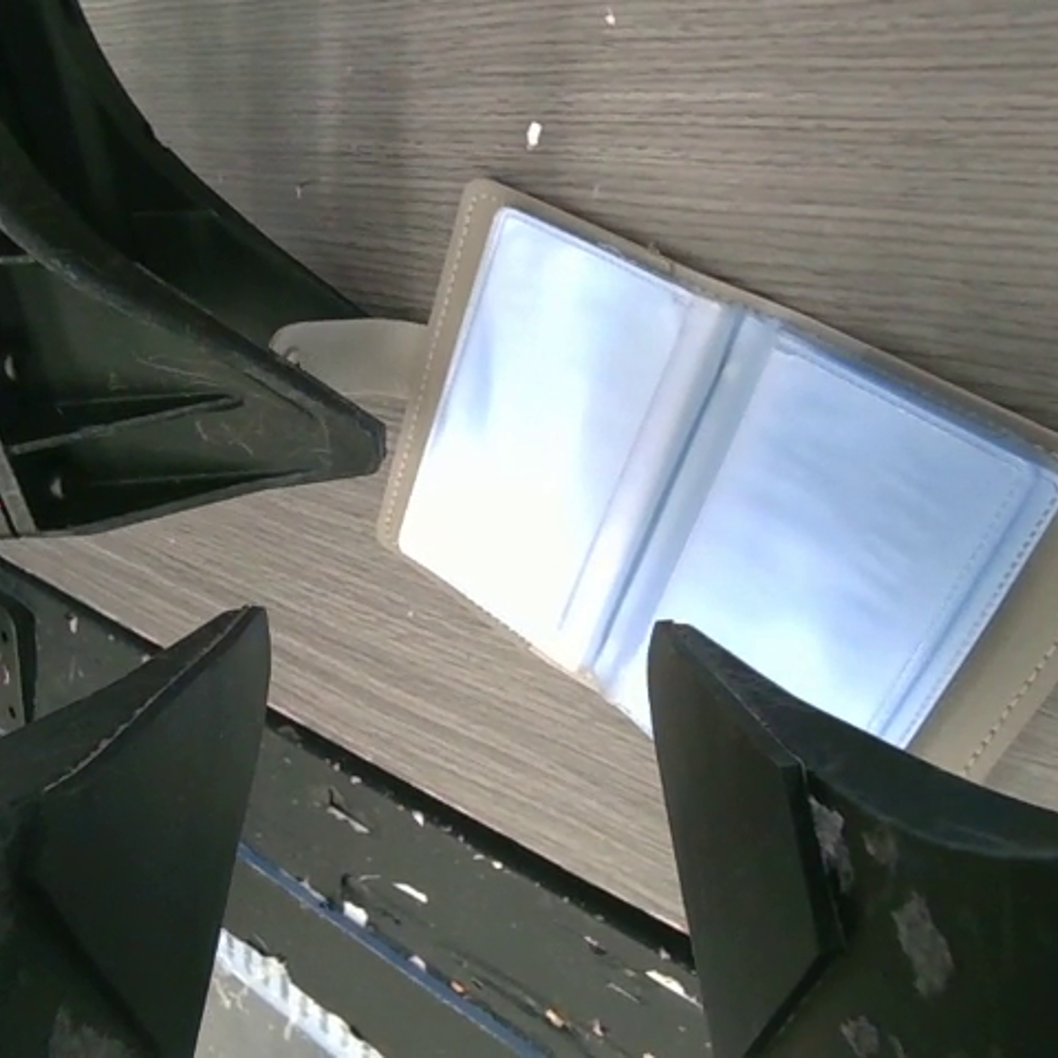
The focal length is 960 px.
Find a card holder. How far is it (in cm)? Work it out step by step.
Location: (679, 461)
Opposite edges: (422, 381), (1056, 675)
Apparent span = sqrt((1056 - 422)^2 + (675 - 381)^2) = 699 px
Physical span: about 15.6 cm
Distance = focal length * physical span / apparent span = 960 * 15.6 / 699 = 21.4 cm
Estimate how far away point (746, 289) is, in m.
0.197
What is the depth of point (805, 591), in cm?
18.8
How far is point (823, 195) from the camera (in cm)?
18.4
